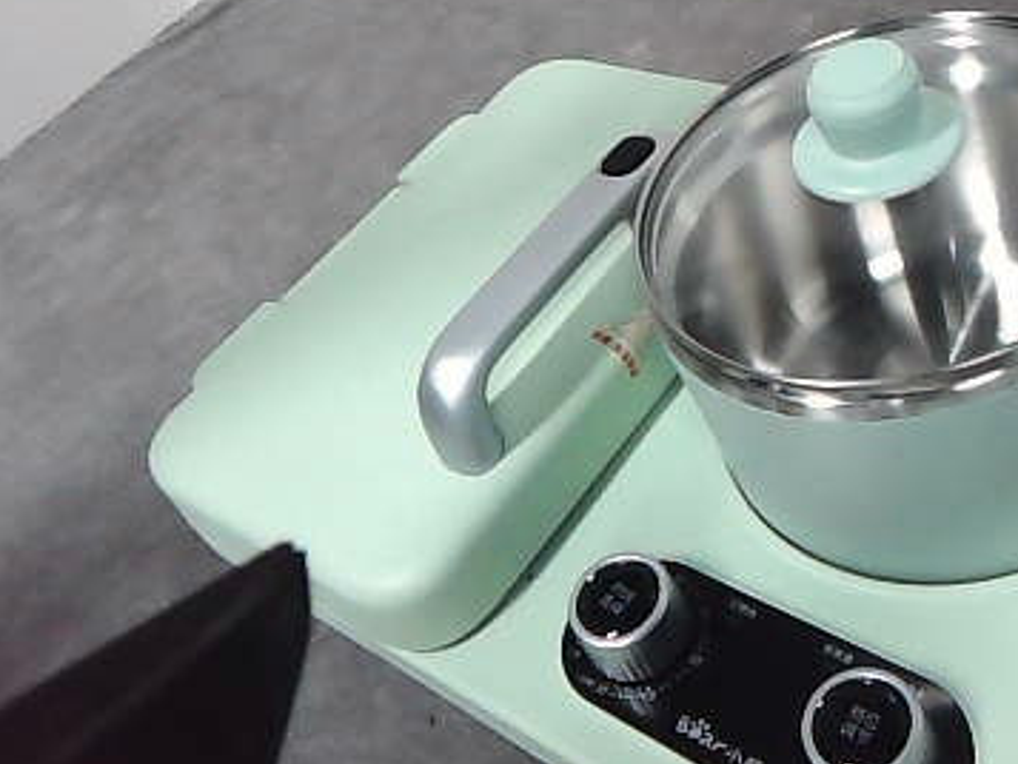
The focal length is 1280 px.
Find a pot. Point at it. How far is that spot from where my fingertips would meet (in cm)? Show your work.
Where the fingertips would meet: pixel (709, 582), depth ≈ 12.3 cm
Pot: pixel (908, 240), depth ≈ 35.2 cm
Ahead = object depth − fingertip depth = 35.2 − 12.3 = 22.9 cm
Right of the fingertips ≈ 5.6 cm
Down from the fingertips ≈ -3.9 cm
Straight-line distance = √(ahead² + right² + down²) = √(22.9² + 5.6² + (-3.9)²) = 23.9 cm
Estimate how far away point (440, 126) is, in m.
0.737
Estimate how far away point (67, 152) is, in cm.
84.6
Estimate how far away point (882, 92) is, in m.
0.341
